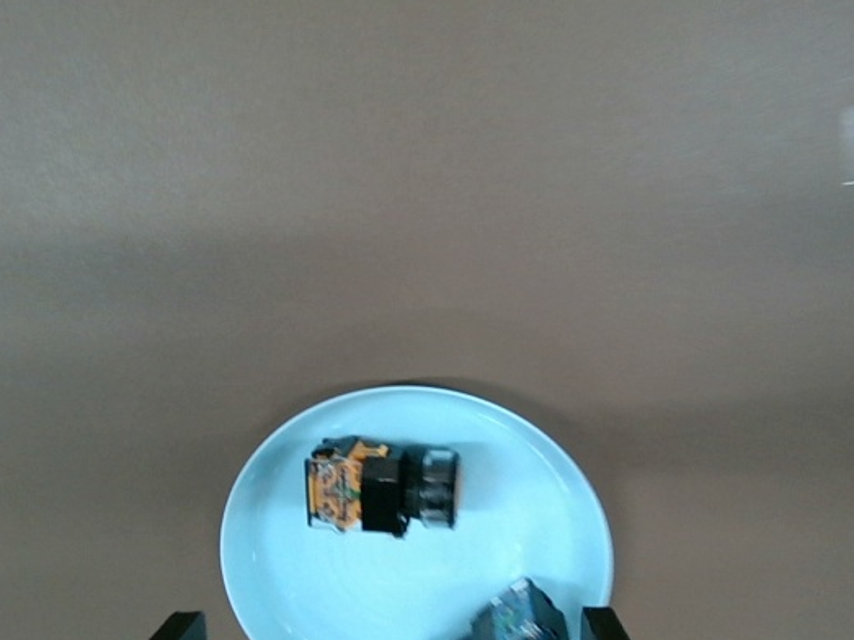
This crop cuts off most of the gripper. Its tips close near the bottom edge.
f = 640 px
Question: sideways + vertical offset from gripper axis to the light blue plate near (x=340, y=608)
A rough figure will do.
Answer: In the gripper frame, pointing the fingers straight at the light blue plate near (x=340, y=608) calls for a shift of 0.04 m left and 0.07 m down.

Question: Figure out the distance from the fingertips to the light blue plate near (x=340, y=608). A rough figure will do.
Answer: The light blue plate near (x=340, y=608) is 0.17 m away.

